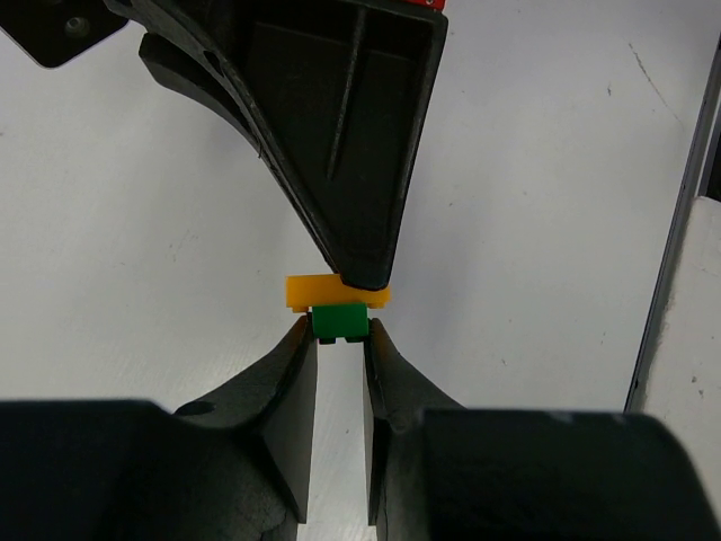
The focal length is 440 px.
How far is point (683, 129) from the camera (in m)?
0.409
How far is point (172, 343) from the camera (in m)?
0.331
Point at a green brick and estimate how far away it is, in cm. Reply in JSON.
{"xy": [339, 320], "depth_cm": 13.0}
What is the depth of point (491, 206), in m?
0.376
